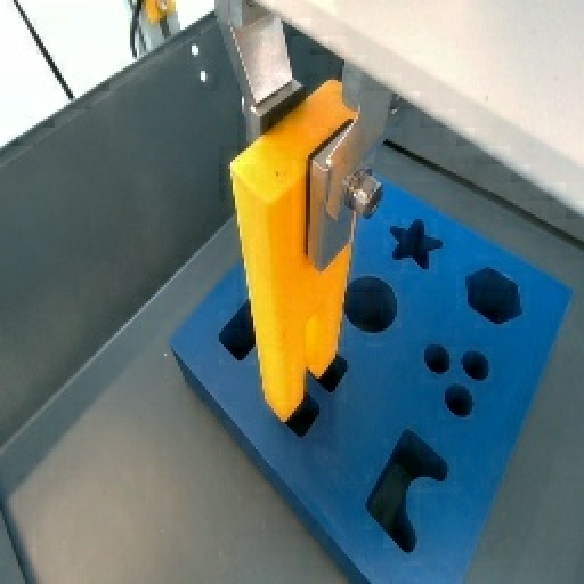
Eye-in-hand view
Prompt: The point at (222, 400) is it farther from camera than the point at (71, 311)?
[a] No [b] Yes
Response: [a]

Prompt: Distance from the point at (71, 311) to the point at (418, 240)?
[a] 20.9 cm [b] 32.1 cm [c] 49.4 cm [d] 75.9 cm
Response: [b]

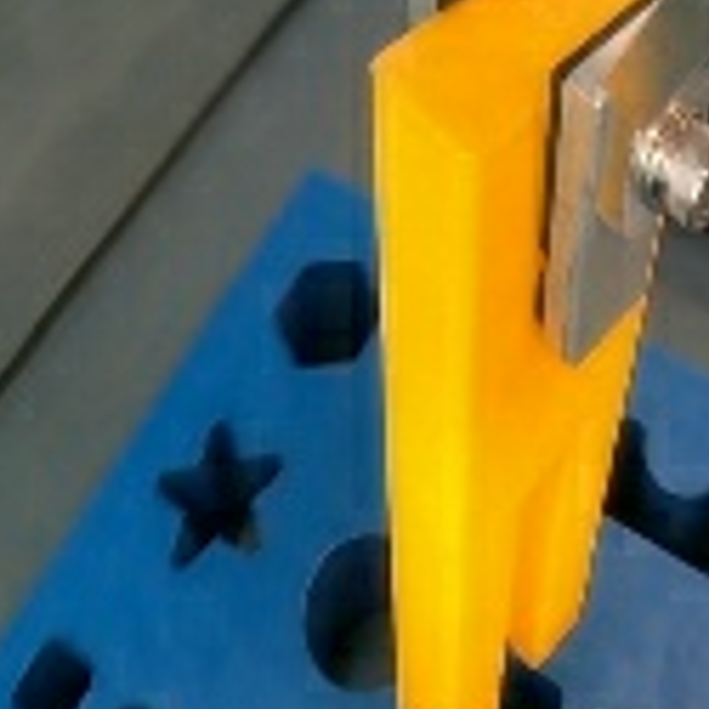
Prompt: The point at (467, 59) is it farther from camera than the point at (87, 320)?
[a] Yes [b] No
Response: [b]

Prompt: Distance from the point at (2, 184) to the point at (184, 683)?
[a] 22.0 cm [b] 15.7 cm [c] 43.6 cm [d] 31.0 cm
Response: [a]

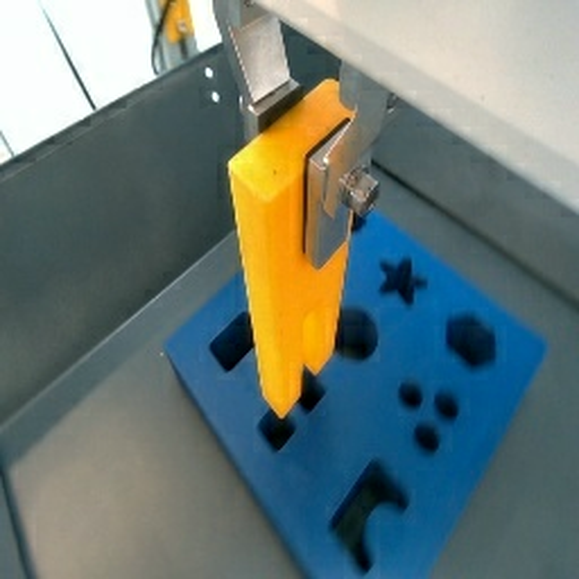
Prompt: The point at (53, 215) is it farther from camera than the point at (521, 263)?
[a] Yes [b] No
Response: [b]

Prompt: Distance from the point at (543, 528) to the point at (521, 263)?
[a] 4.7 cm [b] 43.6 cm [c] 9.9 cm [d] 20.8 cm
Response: [d]

